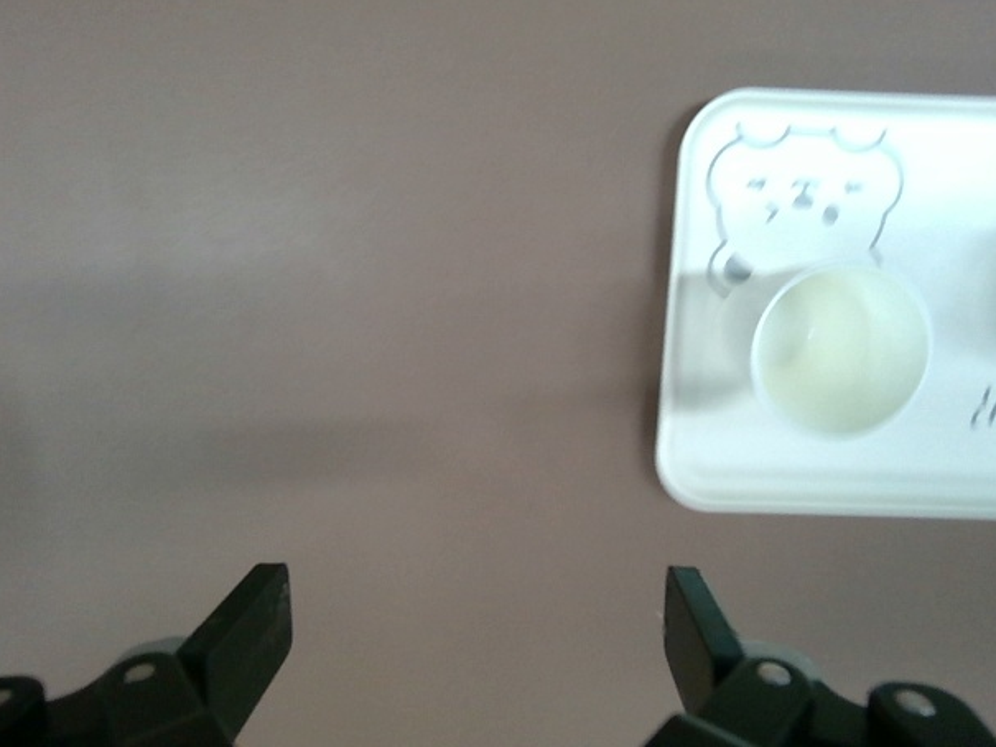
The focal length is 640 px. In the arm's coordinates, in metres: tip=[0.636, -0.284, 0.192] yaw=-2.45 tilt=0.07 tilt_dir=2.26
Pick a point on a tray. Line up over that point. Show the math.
Tray: at (726, 469)
Going straight down, the gripper lands at: (498, 415)
Offset right in the picture ≈ 0.128 m
Offset up in the picture ≈ -0.033 m
Picture right, in the arm's axes = (cos(yaw), sin(yaw)) = (cos(-2.45), sin(-2.45)) = (-0.770, -0.638)
Picture up, in the arm's axes = (-sin(yaw), cos(yaw)) = (0.638, -0.770)
Move = offset right × picture right + offset up × picture up = 0.128 × (-0.770, -0.638) + (-0.033) × (0.638, -0.770) = (-0.120, -0.056) m
Target = tip + move = (0.636, -0.284) + (-0.120, -0.056) = (0.516, -0.340) m
Distance to move = √((-0.120)² + (-0.056)²) = 0.132 m
Lined up already (within 0.02 m)? 0.132 ≥ 0.02, so no
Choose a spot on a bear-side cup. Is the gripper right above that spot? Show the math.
Bear-side cup: at (842, 352)
Going straight down, the gripper lands at: (498, 415)
Offset right in the picture ≈ 0.189 m
Offset up in the picture ≈ 0.032 m
Picture right, in the arm's axes = (cos(yaw), sin(yaw)) = (cos(-2.45), sin(-2.45)) = (-0.770, -0.638)
Picture up, in the arm's axes = (-sin(yaw), cos(yaw)) = (0.638, -0.770)
Move = offset right × picture right + offset up × picture up = 0.189 × (-0.770, -0.638) + 0.032 × (0.638, -0.770) = (-0.125, -0.145) m
Target = tip + move = (0.636, -0.284) + (-0.125, -0.145) = (0.511, -0.429) m
Distance to move = √((-0.125)² + (-0.145)²) = 0.191 m
Lined up (within 0.02 m)? 0.191 ≥ 0.02, so no
